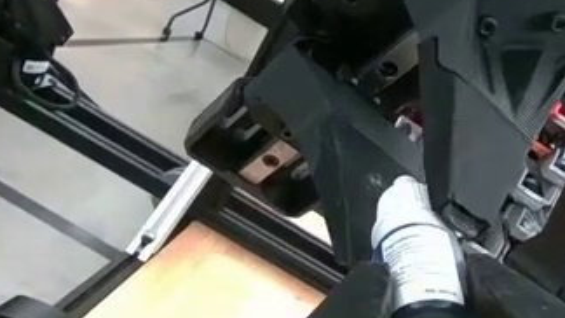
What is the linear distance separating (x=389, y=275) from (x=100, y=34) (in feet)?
12.202

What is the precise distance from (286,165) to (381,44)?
66 millimetres

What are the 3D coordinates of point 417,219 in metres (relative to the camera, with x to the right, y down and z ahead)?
(0.028, 0.012, 0.113)

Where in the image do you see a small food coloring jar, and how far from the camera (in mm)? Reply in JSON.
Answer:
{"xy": [419, 255], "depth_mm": 102}

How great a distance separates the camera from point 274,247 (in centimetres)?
59.2

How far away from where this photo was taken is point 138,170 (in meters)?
0.602

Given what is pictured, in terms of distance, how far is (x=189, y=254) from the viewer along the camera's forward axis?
1.763 feet

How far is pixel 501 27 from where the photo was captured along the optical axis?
0.139 metres

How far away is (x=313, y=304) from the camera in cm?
55.5

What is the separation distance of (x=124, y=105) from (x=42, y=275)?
4.202 ft

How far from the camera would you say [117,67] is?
131.85 inches

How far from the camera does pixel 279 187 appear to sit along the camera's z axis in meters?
0.224

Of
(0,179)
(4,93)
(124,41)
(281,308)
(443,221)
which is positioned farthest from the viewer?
(124,41)

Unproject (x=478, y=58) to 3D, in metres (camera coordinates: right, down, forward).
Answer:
(0.048, -0.025, 0.134)

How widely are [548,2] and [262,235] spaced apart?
0.488 meters

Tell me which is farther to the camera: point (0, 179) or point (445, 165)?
point (0, 179)

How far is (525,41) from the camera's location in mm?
141

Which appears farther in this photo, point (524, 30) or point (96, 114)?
point (96, 114)
